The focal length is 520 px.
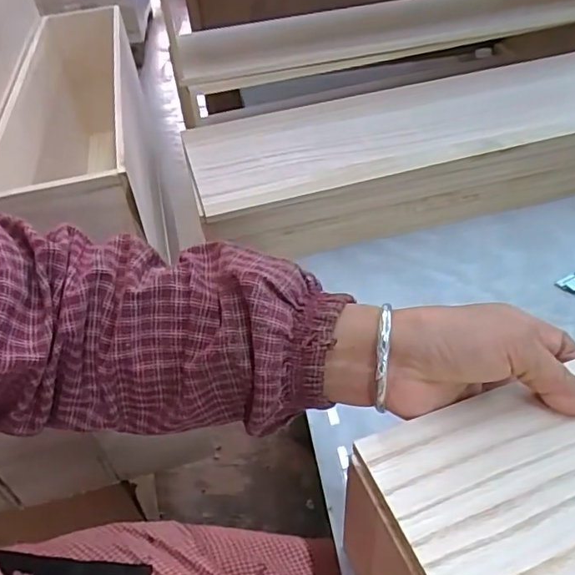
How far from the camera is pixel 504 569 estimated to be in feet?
0.70

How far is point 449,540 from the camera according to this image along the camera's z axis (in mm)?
222

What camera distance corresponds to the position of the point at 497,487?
0.24 m

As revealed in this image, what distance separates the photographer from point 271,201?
0.51m

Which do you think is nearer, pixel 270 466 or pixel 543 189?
pixel 543 189

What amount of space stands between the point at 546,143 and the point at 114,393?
0.50m

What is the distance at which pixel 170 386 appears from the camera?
0.998 feet

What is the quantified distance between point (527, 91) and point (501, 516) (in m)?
0.58

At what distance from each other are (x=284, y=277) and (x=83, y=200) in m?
0.22

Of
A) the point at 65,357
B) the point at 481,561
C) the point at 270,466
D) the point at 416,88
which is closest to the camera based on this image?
the point at 481,561

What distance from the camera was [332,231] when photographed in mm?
560

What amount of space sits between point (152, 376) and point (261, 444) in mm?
933

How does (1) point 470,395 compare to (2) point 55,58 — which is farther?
(2) point 55,58

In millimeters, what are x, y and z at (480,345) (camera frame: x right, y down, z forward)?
(93, 28, 253)

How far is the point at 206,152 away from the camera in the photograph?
1.961 ft

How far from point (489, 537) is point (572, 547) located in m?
0.03

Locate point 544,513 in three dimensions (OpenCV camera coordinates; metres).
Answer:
(0.112, 0.099, 0.228)

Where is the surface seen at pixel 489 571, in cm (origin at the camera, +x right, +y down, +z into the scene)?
(8.2, 11.6, 21.2)

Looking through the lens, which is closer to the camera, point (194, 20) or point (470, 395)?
point (470, 395)

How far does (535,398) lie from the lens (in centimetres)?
27.5

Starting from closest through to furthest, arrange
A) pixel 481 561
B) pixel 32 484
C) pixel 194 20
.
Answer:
pixel 481 561 < pixel 32 484 < pixel 194 20

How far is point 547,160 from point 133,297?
1.599 feet

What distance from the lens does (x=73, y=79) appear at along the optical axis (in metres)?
0.90
